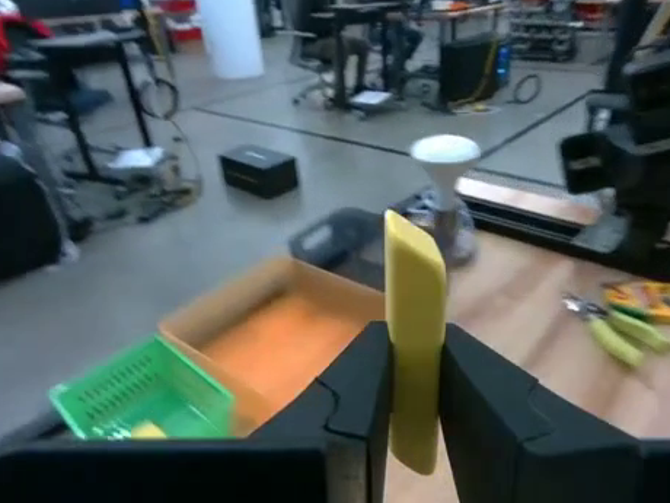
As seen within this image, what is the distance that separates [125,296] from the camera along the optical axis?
6.912 ft

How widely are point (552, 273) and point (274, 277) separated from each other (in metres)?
0.41

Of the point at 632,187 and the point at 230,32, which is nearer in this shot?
the point at 632,187

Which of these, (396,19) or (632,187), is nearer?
(632,187)

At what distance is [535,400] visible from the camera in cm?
6.6

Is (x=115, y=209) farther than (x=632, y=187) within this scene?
Yes

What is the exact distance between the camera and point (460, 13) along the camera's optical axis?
420.7 centimetres

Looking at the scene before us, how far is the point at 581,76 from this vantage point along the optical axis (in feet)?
15.62

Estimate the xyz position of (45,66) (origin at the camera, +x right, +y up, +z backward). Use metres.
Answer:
(-1.595, 1.024, -2.734)

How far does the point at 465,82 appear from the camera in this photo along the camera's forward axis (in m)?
4.33

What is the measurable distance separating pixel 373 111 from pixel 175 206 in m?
2.17

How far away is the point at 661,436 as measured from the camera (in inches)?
16.87

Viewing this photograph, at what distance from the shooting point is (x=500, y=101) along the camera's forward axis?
446.0cm

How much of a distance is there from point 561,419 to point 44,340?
2.17 metres

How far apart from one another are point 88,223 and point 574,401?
2645 millimetres

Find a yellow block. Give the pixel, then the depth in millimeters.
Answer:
[412,336], 92 millimeters

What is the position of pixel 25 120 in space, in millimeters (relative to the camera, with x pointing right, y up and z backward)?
(-1467, 623, -2350)

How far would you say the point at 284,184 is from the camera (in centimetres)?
298.6
